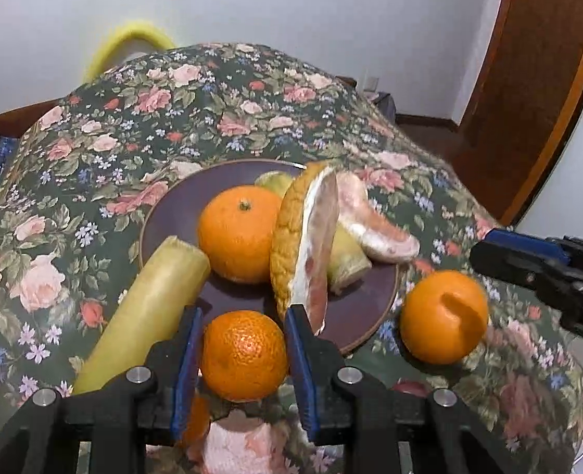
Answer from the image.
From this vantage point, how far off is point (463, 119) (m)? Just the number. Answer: 2.003
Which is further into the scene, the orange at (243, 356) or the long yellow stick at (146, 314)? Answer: long yellow stick
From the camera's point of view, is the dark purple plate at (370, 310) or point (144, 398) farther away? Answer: dark purple plate at (370, 310)
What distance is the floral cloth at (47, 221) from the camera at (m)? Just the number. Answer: 0.215
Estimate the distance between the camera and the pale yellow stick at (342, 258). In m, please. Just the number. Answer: 0.212
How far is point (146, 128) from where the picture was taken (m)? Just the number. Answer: 0.410
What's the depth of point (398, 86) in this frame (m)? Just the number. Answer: 1.767
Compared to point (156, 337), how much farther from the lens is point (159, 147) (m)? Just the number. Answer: 0.241
